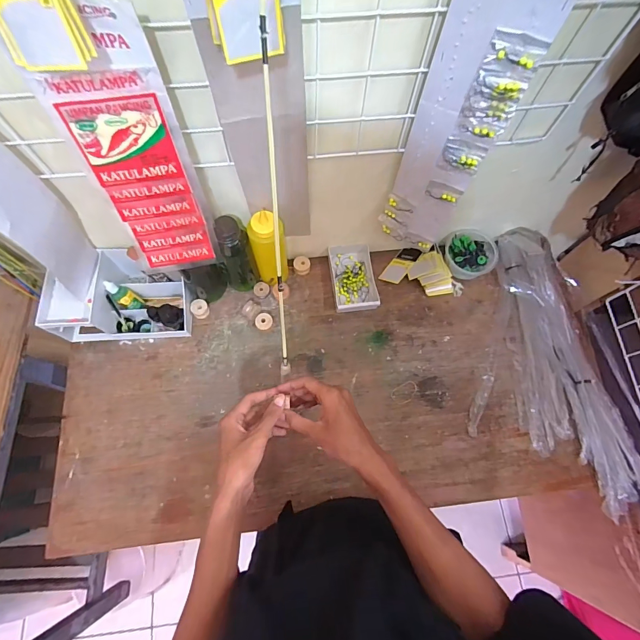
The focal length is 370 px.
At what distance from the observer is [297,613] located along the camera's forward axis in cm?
33.3

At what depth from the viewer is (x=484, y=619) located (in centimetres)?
35.6

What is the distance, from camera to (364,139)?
504 mm

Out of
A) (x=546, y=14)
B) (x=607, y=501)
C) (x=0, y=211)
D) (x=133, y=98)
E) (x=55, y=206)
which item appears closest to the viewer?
(x=546, y=14)

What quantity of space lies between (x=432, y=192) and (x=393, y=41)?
208mm

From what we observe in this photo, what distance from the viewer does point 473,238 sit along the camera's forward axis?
74.0 centimetres

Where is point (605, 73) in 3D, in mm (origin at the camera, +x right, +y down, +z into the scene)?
(339, -293, 441)

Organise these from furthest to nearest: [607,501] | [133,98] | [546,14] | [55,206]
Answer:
[607,501], [55,206], [133,98], [546,14]

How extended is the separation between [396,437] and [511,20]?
22.90 inches

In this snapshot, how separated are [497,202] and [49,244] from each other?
2.371 feet

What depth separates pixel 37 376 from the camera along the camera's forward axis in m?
0.71

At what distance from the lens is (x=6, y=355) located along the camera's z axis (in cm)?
61.5

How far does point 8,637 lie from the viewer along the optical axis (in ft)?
3.61

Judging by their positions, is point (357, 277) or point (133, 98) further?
point (357, 277)

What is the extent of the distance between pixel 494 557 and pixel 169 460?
1.18 meters

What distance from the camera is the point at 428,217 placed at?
60.1cm

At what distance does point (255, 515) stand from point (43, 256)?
1.650 feet

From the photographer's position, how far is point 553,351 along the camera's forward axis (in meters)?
0.68

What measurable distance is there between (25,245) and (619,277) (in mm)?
975

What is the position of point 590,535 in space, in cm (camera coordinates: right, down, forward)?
(61.0, 48.7, 83.7)

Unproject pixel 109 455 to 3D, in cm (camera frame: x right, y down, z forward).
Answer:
(-36.2, 23.3, 63.9)

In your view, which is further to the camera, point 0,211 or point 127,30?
point 0,211

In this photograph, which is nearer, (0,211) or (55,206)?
(0,211)
